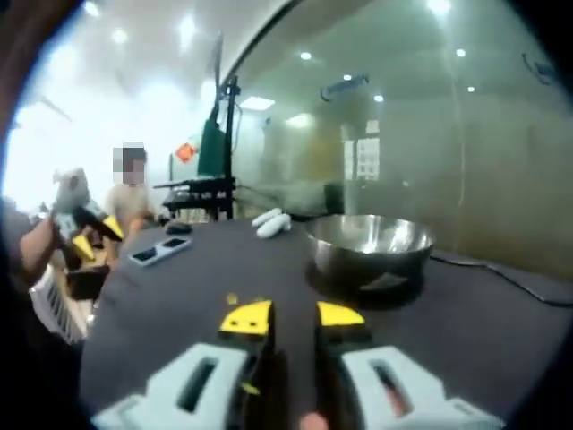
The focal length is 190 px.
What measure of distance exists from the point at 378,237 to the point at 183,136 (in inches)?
167.71

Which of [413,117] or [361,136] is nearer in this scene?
[413,117]

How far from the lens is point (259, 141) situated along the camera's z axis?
1197 mm

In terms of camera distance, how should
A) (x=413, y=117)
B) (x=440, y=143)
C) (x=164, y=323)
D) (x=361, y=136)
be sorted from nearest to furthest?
1. (x=164, y=323)
2. (x=440, y=143)
3. (x=413, y=117)
4. (x=361, y=136)

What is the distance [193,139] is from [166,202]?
2641 millimetres

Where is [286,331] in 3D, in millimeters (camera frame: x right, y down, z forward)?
(-8, 127, 178)

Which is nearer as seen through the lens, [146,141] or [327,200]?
[327,200]

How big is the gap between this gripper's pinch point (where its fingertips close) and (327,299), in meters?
0.130

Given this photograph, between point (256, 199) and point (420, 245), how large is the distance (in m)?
1.209

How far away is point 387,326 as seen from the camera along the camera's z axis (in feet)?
0.564

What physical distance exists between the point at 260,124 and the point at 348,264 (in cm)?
121.3

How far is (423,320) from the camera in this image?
6.53 inches

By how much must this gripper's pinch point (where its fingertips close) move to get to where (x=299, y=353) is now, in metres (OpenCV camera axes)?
(-0.007, 0.078, 0.020)

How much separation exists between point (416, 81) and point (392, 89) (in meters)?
0.089

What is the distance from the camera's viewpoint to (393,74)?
399mm

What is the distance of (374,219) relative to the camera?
342 millimetres

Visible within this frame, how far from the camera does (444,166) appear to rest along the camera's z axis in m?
0.354

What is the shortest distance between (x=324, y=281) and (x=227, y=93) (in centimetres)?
98.4

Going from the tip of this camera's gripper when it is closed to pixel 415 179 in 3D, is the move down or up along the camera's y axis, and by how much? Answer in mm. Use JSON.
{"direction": "up", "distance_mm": 157}

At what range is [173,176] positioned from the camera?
3388mm

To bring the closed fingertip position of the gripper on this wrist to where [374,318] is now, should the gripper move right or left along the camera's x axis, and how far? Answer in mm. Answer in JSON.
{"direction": "right", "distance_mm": 86}

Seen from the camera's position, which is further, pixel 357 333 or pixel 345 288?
pixel 345 288

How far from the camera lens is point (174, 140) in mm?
3169

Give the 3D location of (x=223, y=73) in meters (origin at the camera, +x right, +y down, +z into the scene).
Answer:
(-0.991, -1.990, 1.912)

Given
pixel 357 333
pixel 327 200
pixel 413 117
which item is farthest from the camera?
pixel 327 200

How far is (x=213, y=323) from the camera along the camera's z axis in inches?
7.08

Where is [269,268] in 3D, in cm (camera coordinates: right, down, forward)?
(-4.5, 9.6, 33.3)
